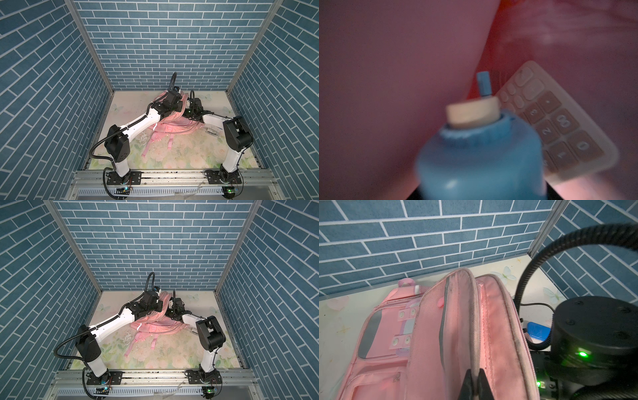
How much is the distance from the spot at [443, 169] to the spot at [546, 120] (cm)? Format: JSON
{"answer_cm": 8.8}
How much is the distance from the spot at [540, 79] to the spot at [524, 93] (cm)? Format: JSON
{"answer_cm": 1.8}
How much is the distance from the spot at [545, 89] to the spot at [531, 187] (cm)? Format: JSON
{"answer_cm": 7.4}
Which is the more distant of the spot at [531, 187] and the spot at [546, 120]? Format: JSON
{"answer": "spot at [546, 120]"}
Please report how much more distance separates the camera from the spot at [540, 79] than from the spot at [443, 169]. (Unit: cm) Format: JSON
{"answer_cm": 4.1}
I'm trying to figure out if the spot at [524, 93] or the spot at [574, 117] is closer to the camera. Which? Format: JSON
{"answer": "spot at [574, 117]"}
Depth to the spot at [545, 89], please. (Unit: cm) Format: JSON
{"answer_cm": 10.1}
